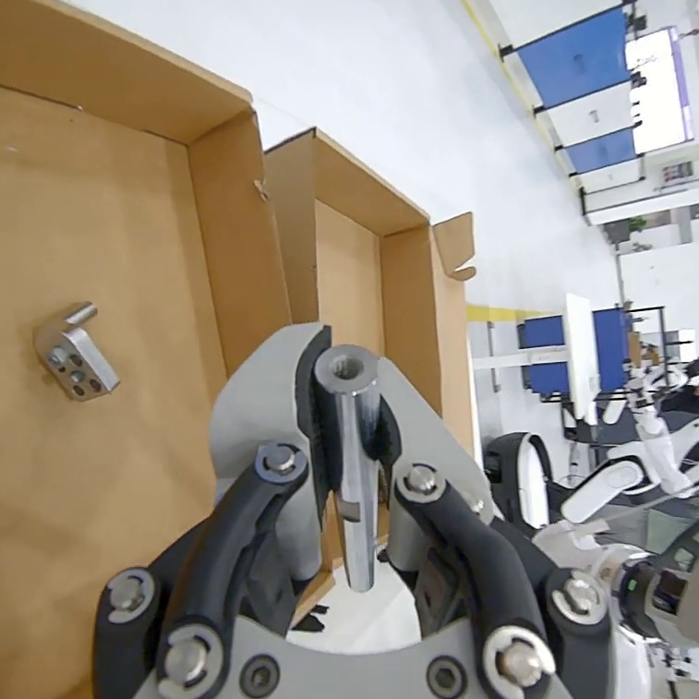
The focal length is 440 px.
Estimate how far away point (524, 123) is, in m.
4.345
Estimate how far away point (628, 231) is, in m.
6.665
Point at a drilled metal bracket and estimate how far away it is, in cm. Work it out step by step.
Pixel: (67, 351)
Edges: (62, 315), (88, 400)
Size in pixels = √((88 - 62)² + (400 - 315)²) = 89 px
True size ≈ 4.4 cm
Depth = focal length × true size / size in pixels = 440 × 4.4 / 89 = 21.8 cm
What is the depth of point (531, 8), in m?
3.341
